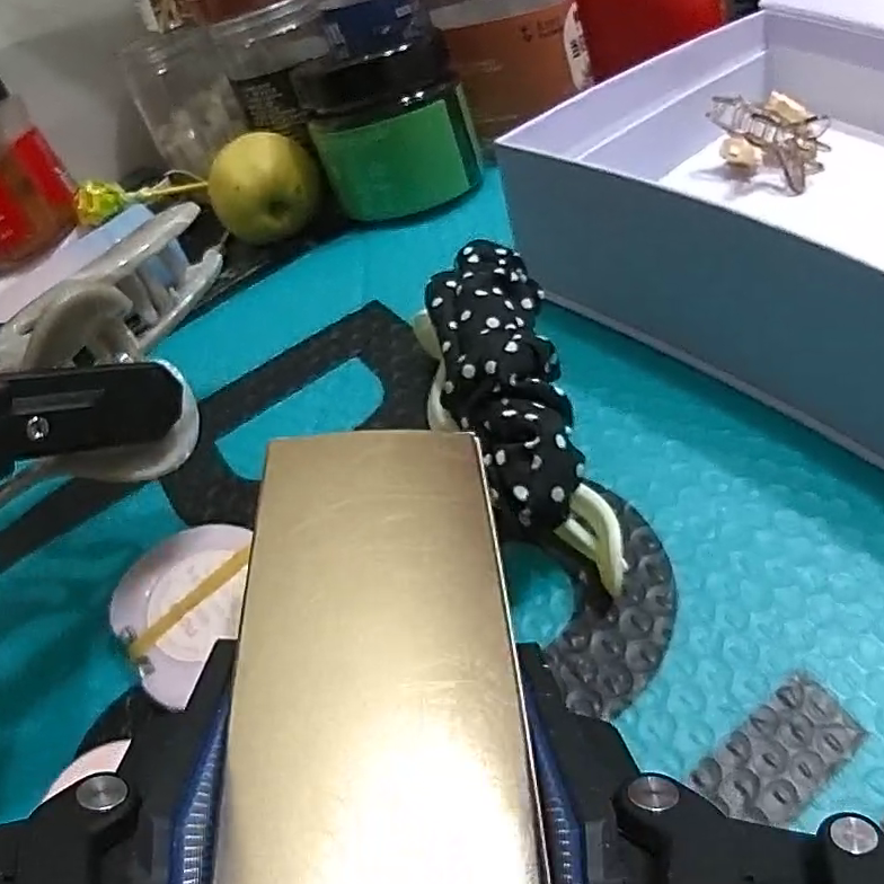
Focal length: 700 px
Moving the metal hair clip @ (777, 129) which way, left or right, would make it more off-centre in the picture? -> right
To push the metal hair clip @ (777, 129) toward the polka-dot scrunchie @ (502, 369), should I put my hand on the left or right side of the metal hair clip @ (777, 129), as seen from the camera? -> right
